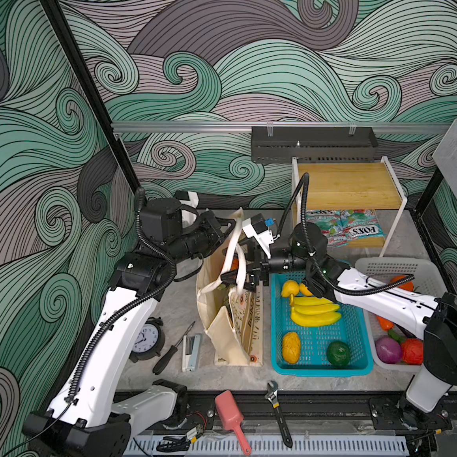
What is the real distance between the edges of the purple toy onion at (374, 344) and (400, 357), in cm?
7.5
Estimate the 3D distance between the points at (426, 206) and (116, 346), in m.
1.24
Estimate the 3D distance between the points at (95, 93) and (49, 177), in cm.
32.2
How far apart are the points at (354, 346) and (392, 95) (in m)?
0.78
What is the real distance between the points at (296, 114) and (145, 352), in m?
0.87
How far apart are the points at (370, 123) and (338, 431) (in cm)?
92.4
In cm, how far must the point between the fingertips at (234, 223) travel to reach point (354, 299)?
31.5
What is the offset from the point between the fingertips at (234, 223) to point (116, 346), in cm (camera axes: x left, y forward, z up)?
13.2, -27.0, -18.4
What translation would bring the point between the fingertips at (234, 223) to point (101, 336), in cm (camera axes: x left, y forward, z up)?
15.6, -26.6, -17.1
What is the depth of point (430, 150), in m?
1.06
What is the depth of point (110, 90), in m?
0.89
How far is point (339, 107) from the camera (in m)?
0.94
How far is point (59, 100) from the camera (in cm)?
76.7
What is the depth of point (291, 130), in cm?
96.0
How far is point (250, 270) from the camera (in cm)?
57.4
